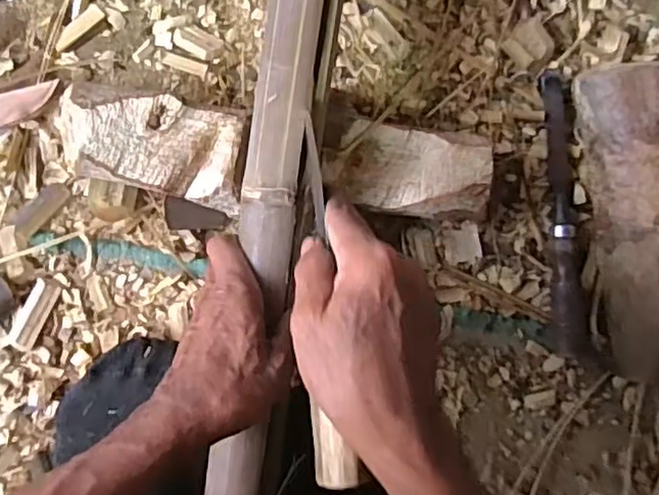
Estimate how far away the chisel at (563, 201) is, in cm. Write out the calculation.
Edge pixels: (548, 71), (573, 360)
True size ~ 24.8 cm
Size in the image = sqrt((573 - 548)**2 + (360 - 71)**2) = 290 px
Focal length ~ 650 px
Depth = focal length * true size / size in the image = 650 * 24.8 / 290 = 55.6 cm
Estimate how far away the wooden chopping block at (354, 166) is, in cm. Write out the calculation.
Edge pixels: (59, 141), (492, 180)
True size ~ 34.5 cm
Size in the image = sqrt((492 - 59)**2 + (180 - 141)**2) = 435 px
Depth = focal length * true size / size in the image = 650 * 34.5 / 435 = 51.6 cm
